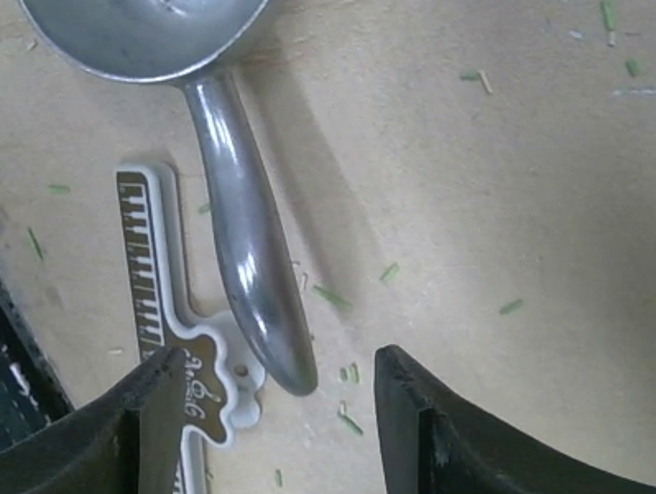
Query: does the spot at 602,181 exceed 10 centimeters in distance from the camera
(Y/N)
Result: Y
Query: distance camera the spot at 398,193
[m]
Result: ~0.205 meters
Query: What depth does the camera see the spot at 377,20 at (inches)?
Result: ~7.6 inches
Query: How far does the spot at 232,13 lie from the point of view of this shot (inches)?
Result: ~7.9 inches
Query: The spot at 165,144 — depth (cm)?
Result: ~21.6 centimeters
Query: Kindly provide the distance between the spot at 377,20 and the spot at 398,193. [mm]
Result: ~51 millimeters
